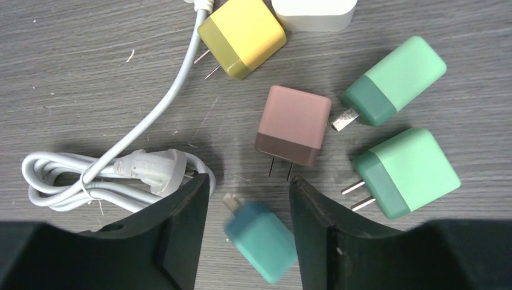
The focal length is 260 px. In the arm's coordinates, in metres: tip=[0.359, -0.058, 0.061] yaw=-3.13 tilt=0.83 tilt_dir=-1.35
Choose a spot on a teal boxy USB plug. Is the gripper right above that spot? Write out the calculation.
Teal boxy USB plug: pixel (258, 234)
Where the gripper would land: (262, 168)
Offset right in the picture ~ 0.006 m
Offset up in the picture ~ -0.034 m
Picture right, in the arm's axes = (cos(yaw), sin(yaw)) = (cos(-3.13), sin(-3.13)) = (-1.000, -0.012)
Picture up, in the arm's axes = (-sin(yaw), cos(yaw)) = (0.012, -1.000)
Move = offset right * picture right + offset up * picture up = 0.006 * (-1.000, -0.012) + (-0.034) * (0.012, -1.000) = (-0.006, 0.034) m
Goal = tip + move = (0.359, -0.058) + (-0.006, 0.034) = (0.353, -0.024) m
Distance to move = sqrt((-0.006)**2 + 0.034**2) = 0.035 m
Lined up (within 0.02 m)? 0.035 >= 0.02, so no
